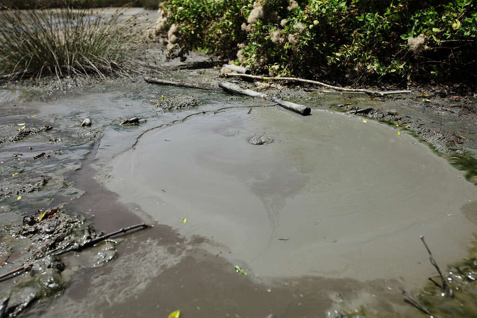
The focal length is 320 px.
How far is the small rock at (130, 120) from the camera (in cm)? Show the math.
Opposite edges: (121, 122), (140, 119)
True span ≈ 26.8 cm
Span in the image = √((140 - 121)² + (122 - 119)²) = 19 px
Distance = focal length · true span / span in the image = 320 · 26.8 / 19 = 451.4 cm
